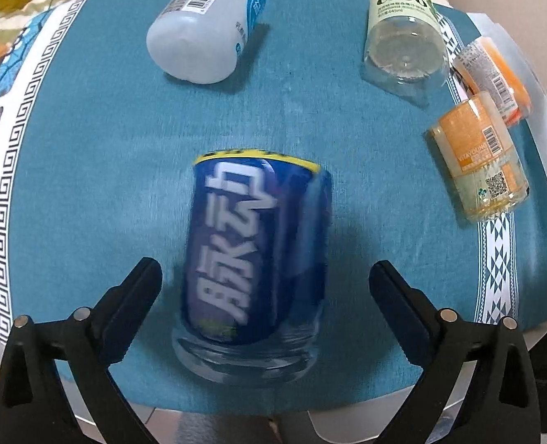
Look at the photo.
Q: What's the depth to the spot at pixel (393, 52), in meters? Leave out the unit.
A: 0.138
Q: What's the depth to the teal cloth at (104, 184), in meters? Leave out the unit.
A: 0.138
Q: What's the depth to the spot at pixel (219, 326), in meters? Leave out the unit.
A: 0.082
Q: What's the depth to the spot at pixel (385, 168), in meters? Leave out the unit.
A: 0.157
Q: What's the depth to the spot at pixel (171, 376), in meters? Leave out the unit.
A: 0.130
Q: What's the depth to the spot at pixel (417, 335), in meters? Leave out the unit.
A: 0.072
